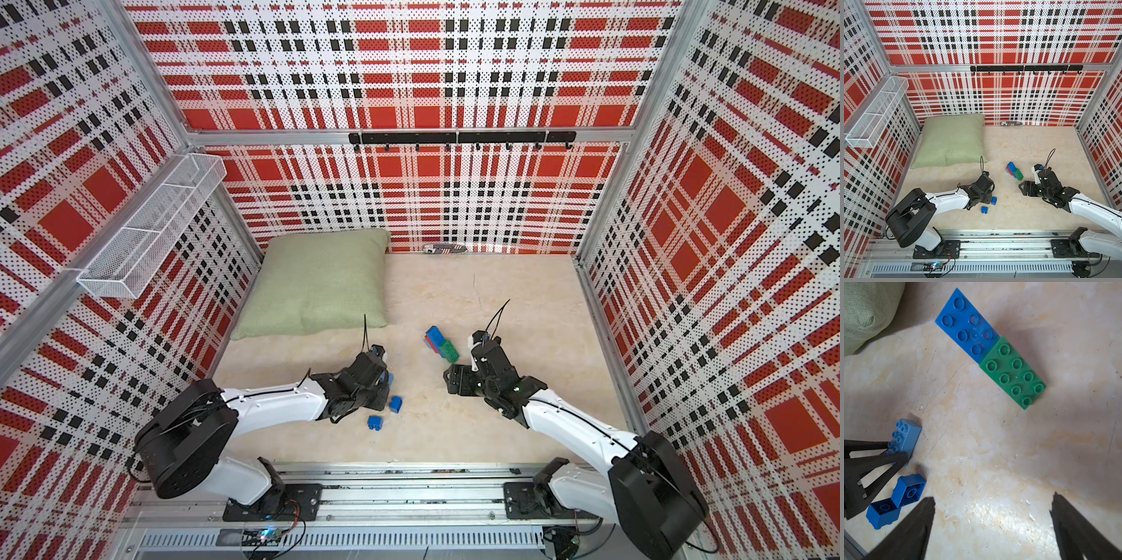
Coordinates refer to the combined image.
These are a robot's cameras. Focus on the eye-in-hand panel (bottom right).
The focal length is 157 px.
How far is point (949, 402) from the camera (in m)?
0.235
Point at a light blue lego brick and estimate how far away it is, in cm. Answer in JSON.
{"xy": [906, 437], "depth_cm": 23.7}
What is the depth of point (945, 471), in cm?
21.9
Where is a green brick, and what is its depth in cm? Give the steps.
Location: (1015, 373)
Opposite edges: (990, 350), (1037, 397)
Size in pixels = sqrt((1037 - 990)**2 + (397 - 350)**2) = 66 px
Actual size ~ 6.6 cm
Distance from the camera = focal length * actual size / size in pixels = 157 * 6.6 / 66 = 15.7 cm
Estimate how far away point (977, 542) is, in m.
0.184
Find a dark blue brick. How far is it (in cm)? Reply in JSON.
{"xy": [968, 327], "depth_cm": 14.3}
